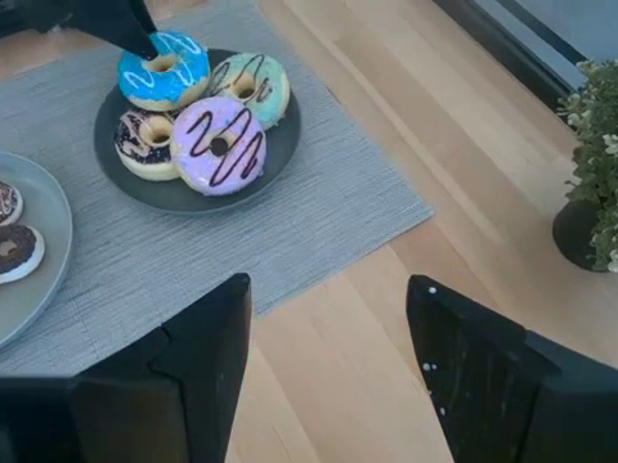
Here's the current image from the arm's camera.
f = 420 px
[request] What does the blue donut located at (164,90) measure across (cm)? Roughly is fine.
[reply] 8 centimetres.
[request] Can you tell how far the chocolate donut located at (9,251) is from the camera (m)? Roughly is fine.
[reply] 0.34 metres.
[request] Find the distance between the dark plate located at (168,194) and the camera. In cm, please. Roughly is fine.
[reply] 37 centimetres.
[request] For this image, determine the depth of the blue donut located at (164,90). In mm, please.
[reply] 367 millimetres.
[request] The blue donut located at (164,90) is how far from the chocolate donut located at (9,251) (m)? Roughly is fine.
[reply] 0.18 metres.
